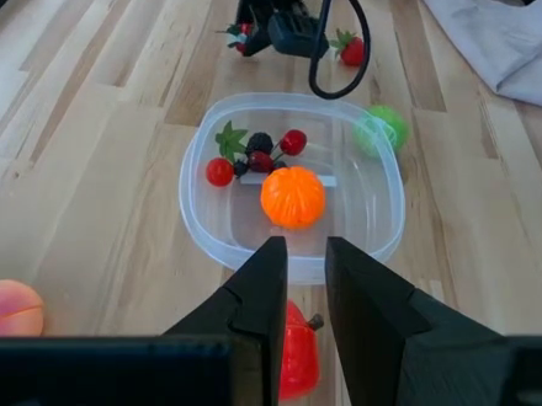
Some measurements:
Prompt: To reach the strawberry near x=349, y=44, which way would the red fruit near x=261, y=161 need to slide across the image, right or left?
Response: Right

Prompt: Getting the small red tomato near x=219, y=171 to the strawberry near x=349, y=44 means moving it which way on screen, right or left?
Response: Right

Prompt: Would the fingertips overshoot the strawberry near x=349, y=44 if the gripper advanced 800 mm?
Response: Yes

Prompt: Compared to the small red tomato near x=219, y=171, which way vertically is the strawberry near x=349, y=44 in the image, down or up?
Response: Up

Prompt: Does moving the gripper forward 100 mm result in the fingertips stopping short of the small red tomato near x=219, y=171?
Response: Yes

